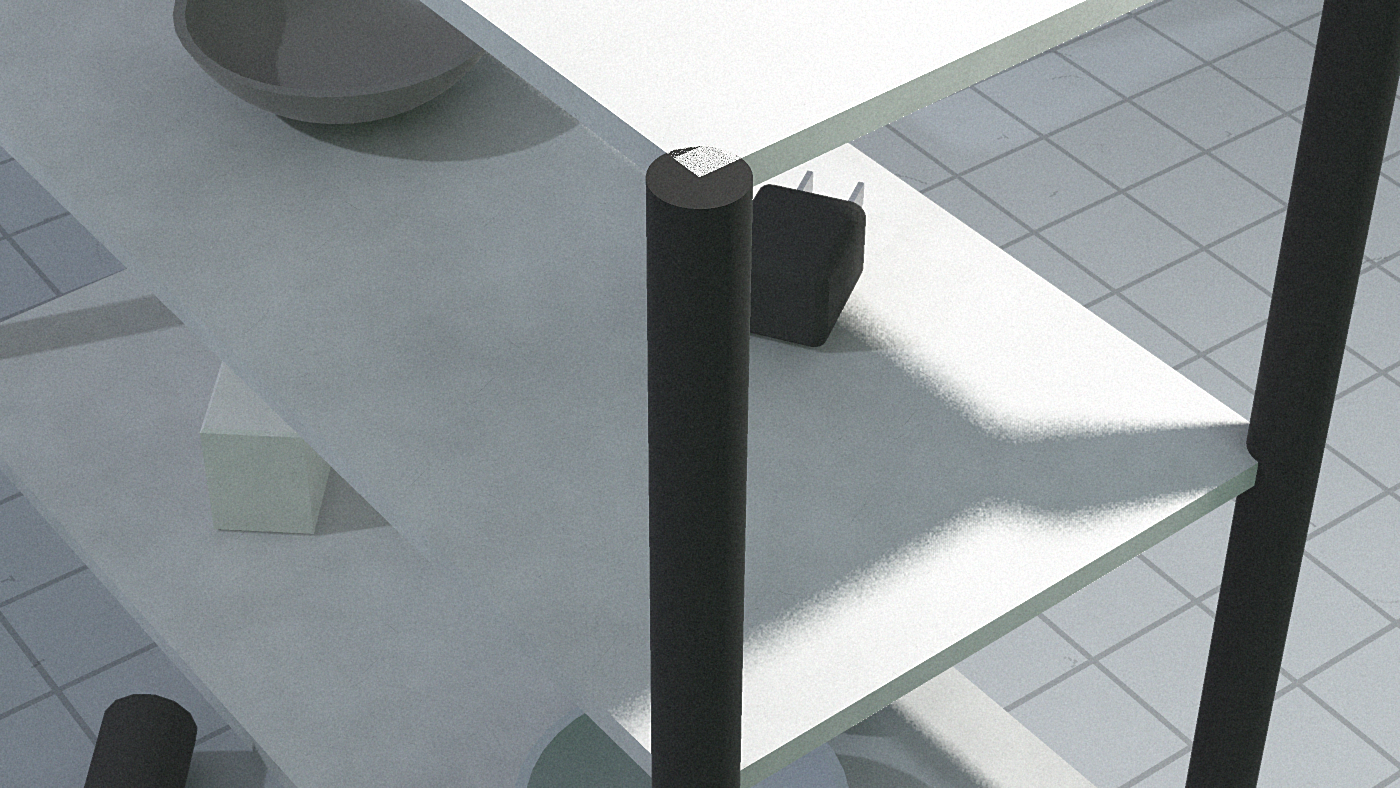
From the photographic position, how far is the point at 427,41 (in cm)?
71.3

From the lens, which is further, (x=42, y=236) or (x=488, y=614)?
(x=42, y=236)

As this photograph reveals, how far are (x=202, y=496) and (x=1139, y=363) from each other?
0.998ft

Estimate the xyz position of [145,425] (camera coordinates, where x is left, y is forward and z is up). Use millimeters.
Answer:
(166, 823, -9)

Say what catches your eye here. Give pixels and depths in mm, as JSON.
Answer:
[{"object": "bowl", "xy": [326, 54], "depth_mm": 708}]

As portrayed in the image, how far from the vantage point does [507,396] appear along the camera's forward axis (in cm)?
61.1

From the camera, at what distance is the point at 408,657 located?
749 mm

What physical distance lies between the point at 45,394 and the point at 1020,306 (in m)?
0.337

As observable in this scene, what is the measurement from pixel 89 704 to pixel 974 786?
23.9 centimetres

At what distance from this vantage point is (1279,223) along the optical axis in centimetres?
91.4

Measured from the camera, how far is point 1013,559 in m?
0.571

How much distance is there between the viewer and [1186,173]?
0.936m

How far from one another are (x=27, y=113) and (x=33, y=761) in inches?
6.77

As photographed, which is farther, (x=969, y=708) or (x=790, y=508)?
(x=969, y=708)

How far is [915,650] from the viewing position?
1.808 ft

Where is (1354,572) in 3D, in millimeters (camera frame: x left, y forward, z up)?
(-187, 786, -51)

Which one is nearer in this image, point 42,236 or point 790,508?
point 790,508

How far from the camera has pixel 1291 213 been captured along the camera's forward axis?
55.6 cm
